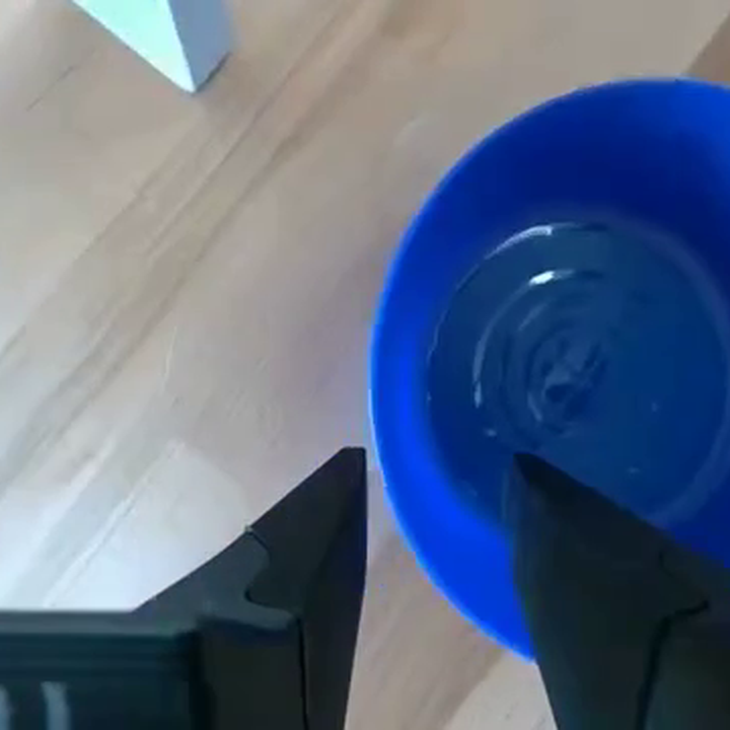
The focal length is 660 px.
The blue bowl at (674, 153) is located 9.5cm from the end effector's fingertips.
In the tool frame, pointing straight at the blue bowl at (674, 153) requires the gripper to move up.
